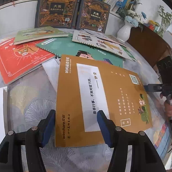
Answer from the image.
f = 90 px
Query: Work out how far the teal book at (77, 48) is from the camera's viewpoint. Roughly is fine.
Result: 20 centimetres.
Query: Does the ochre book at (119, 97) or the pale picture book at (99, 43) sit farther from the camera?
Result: The pale picture book.
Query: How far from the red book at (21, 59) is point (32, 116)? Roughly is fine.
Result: 12 centimetres.
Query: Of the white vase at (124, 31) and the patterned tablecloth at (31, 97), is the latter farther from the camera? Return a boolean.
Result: False
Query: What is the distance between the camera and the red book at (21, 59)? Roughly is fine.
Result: 14 centimetres.
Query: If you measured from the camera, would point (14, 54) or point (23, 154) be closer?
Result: Point (23, 154).
